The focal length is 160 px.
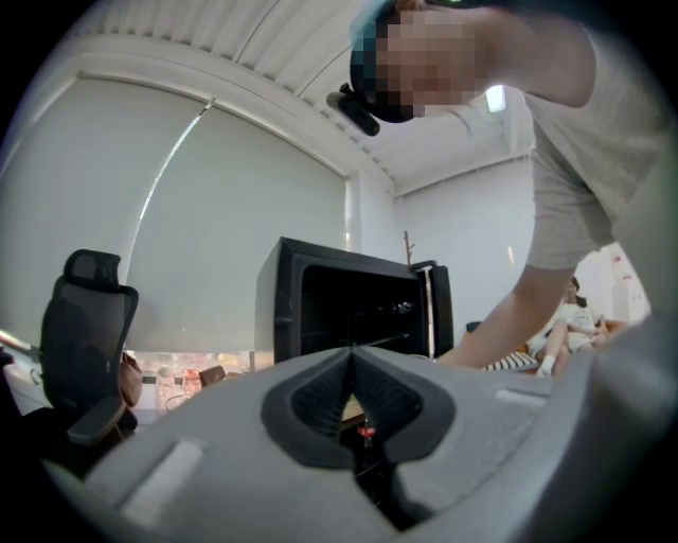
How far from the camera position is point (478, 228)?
1.78 m

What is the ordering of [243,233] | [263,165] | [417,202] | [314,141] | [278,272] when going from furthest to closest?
[417,202]
[314,141]
[263,165]
[243,233]
[278,272]

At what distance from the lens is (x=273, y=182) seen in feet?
4.25

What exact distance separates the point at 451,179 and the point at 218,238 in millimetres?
3080

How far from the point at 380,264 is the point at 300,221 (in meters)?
1.31

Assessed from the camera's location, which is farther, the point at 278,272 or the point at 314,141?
the point at 314,141

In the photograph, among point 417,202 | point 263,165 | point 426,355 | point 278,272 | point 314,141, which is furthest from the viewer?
point 417,202

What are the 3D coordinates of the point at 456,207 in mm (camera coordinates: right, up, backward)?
(1689, 941, -2003)

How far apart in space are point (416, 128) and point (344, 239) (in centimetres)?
172.0

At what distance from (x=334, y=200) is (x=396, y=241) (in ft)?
3.82

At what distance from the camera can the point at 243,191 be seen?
1.09m

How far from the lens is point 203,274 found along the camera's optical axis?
85.6cm

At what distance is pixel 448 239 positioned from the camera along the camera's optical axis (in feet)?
6.77

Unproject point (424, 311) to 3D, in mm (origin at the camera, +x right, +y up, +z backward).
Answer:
(221, -112, -399)

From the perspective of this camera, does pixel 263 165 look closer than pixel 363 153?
Yes

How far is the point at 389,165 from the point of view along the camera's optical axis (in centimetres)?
219.3

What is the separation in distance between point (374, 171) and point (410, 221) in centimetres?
99.8

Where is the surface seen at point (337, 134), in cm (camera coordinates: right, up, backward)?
(-6.8, 166.3, -160.0)

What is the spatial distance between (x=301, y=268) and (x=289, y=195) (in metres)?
1.44

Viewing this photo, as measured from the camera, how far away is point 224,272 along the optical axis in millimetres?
952

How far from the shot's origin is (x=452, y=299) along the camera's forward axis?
76.34 inches

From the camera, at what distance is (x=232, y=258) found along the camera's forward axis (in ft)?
3.29

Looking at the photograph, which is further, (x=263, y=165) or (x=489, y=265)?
(x=489, y=265)
